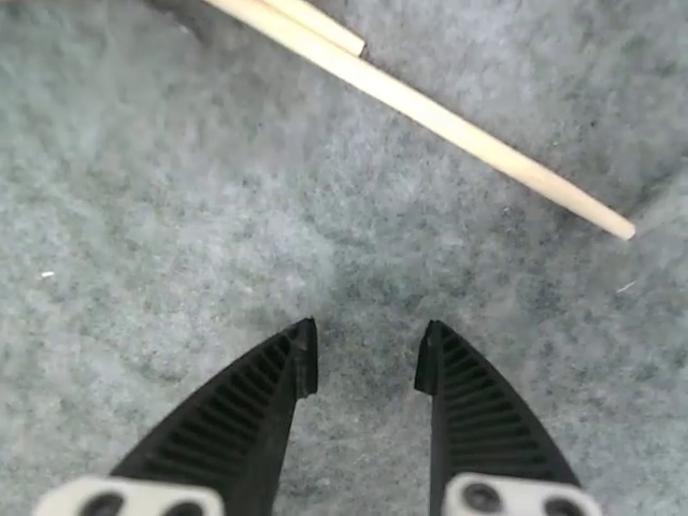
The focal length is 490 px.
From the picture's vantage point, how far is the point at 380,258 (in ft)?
0.41

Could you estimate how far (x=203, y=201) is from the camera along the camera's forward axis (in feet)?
0.39

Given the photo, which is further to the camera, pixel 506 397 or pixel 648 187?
pixel 648 187

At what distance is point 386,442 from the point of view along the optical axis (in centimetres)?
13.5

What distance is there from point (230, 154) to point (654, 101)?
104 millimetres

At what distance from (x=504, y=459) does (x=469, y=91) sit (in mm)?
81

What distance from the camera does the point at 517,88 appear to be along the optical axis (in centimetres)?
11.8

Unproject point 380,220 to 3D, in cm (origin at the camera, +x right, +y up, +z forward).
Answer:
(1.0, 0.8, 12.3)

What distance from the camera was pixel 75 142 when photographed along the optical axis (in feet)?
0.38

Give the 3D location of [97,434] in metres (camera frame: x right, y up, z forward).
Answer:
(-0.064, -0.048, 0.130)

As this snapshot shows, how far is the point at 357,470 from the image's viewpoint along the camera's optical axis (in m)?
0.14

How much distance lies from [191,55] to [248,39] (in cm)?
1.4

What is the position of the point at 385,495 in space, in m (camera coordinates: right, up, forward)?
(0.013, -0.068, 0.139)

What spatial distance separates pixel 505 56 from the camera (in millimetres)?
116

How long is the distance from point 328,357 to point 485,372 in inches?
1.65

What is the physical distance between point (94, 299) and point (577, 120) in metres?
0.13

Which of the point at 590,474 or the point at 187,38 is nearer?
the point at 187,38

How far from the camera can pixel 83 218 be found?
0.390ft

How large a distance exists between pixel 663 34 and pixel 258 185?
0.343ft

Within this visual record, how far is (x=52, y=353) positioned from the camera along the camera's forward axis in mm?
125
